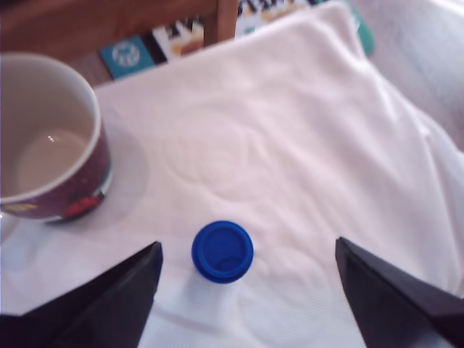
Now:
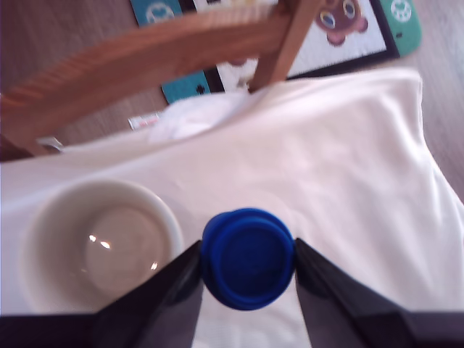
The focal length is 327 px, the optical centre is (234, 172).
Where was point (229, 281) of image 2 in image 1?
moved
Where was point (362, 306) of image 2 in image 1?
on the gripper
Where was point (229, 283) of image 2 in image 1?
moved
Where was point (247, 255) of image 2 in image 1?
moved
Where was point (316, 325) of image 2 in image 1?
on the gripper
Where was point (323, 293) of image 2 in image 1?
on the gripper
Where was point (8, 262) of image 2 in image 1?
out of view
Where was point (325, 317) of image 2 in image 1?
on the gripper
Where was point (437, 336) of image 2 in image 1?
on the gripper
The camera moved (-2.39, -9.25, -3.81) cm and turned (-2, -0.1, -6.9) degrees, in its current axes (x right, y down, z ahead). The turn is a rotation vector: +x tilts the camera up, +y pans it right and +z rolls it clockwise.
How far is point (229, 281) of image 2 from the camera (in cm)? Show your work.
In image 1: it moved, so can't triangulate
Depth by eye ≈ 11.2 cm
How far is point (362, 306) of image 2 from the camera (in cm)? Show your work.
In image 1: it moves with the camera, so can't triangulate
Depth by eye ≈ 8.1 cm
